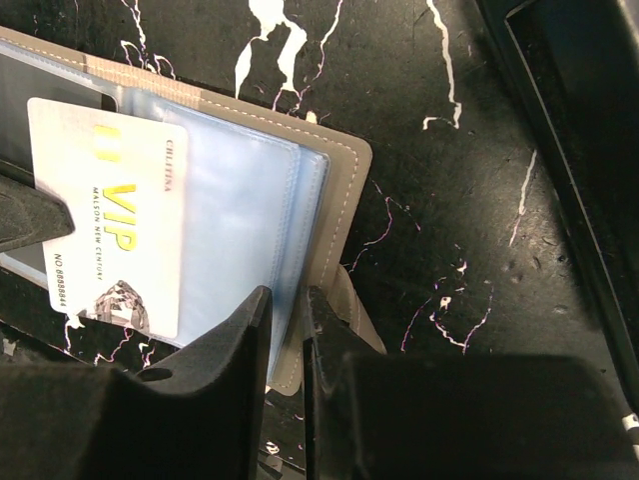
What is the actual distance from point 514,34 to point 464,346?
9.9cm

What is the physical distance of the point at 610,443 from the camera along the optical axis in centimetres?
3.0

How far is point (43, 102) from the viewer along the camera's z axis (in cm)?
13.4

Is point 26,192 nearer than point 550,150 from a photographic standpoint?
No

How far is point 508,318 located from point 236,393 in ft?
0.310

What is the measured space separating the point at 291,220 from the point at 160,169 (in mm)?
47

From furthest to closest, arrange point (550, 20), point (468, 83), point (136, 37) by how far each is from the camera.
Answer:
point (136, 37) > point (468, 83) > point (550, 20)

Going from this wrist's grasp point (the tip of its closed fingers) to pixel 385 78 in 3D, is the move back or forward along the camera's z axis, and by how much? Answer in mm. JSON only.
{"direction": "back", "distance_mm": 24}

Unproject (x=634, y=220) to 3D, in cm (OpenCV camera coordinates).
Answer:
(6.2, -0.4, 8.7)

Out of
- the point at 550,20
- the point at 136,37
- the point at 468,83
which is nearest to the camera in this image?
the point at 550,20

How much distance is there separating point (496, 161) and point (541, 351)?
2.52 inches

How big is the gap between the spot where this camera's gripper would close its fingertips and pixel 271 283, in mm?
7

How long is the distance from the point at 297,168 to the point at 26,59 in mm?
111

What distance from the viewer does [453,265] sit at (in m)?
0.139

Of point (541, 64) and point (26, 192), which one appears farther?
point (26, 192)

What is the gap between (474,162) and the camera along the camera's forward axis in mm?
126

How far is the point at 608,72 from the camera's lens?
3.02 inches

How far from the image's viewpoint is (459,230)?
0.441 feet

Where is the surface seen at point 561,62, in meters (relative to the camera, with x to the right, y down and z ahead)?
(0.046, -0.033, 0.083)

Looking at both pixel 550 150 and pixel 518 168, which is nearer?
pixel 550 150

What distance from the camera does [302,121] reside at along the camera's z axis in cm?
13.5

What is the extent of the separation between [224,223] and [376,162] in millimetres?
55

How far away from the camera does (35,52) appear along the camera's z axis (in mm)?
152

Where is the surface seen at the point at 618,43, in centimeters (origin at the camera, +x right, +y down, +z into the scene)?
(5.0, -3.3, 7.3)

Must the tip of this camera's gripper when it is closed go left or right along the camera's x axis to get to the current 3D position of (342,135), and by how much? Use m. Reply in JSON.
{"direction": "right", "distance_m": 0.020}

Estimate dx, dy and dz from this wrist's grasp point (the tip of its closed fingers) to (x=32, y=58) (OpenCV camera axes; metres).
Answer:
(-0.091, -0.085, 0.004)

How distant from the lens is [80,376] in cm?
3.4
